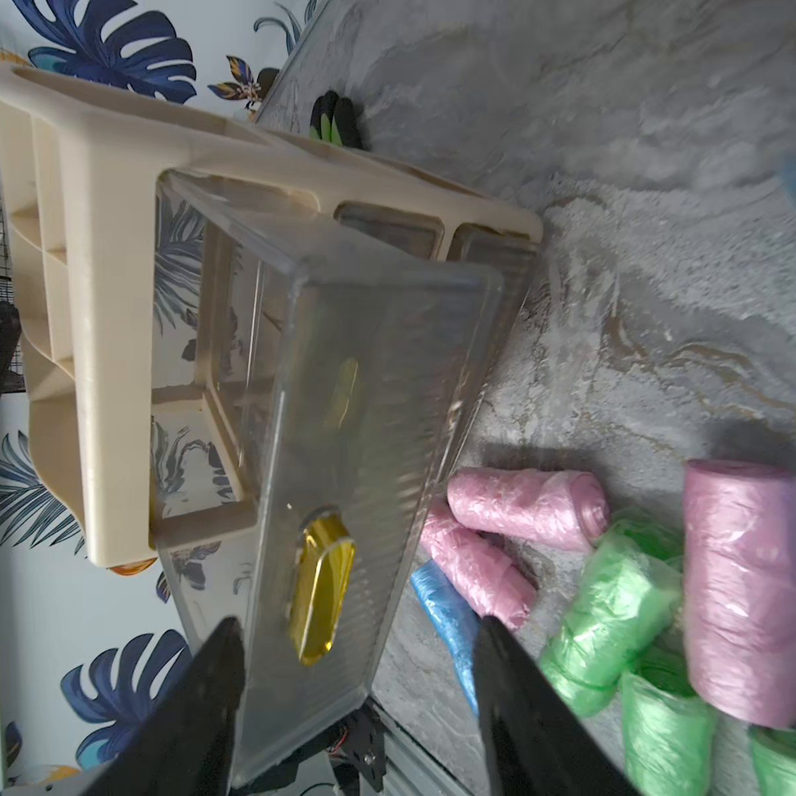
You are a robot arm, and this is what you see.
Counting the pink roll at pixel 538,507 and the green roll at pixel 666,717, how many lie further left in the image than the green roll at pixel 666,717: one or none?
one
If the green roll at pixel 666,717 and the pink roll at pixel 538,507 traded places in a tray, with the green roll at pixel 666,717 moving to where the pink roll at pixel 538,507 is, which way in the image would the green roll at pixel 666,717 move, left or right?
left
